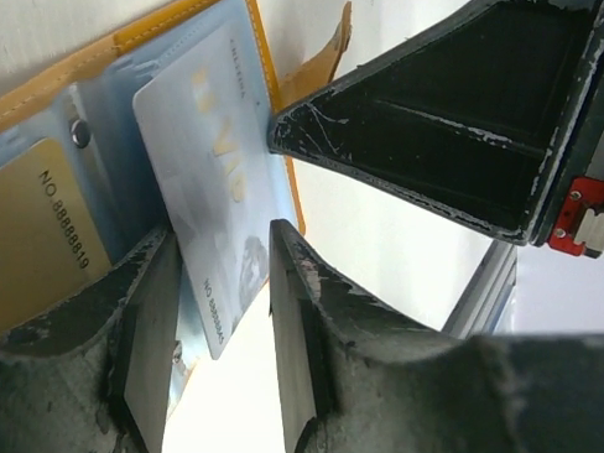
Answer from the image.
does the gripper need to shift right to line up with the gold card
No
